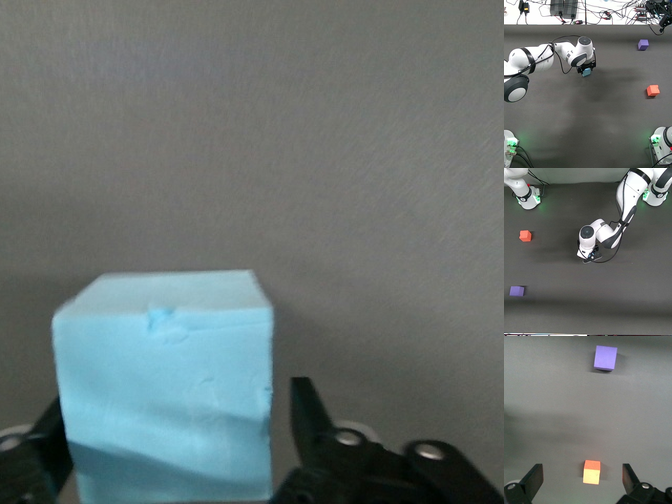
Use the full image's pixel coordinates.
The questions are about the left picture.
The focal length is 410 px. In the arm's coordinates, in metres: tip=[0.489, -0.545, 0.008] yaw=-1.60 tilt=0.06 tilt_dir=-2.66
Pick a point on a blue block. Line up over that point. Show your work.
Blue block: pixel (164, 383)
Going straight down, the gripper lands at: (191, 410)
Error right in the image: about -0.005 m
Error up in the image: about 0.032 m
Image right, in the arm's axes = (cos(yaw), sin(yaw)) = (cos(-1.60), sin(-1.60)) = (-0.029, -1.000)
Image up, in the arm's axes = (-sin(yaw), cos(yaw)) = (1.000, -0.029)
Move = error right * image right + error up * image up = -0.005 * (-0.029, -1.000) + 0.032 * (1.000, -0.029) = (0.032, 0.004) m
New position = tip + move = (0.489, -0.545) + (0.032, 0.004) = (0.521, -0.541) m
Distance to move = sqrt(0.032^2 + 0.004^2) = 0.032 m
Lined up to begin with (within 0.02 m)? 0.032 >= 0.02, so no
